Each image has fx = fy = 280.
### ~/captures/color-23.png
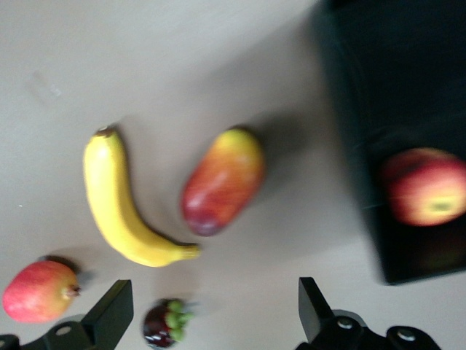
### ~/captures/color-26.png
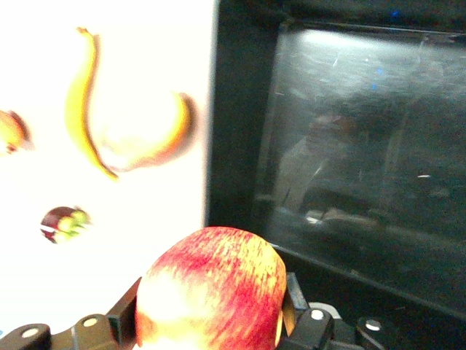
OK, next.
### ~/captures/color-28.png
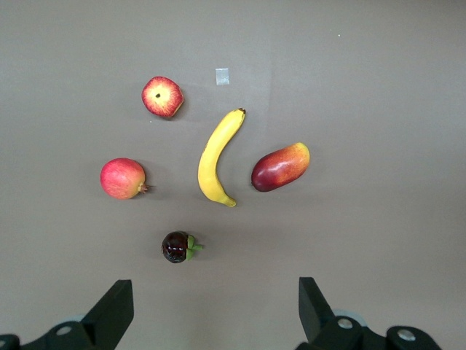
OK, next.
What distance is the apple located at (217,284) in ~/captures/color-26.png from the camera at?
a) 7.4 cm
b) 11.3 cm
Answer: b
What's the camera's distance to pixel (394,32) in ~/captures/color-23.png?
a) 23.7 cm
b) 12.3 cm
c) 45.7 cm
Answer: a
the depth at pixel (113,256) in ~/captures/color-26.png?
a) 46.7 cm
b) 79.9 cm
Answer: a
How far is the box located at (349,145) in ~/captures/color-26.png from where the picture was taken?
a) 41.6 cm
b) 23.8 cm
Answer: b
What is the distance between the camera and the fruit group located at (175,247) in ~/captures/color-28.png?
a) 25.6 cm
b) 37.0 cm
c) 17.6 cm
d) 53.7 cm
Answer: d
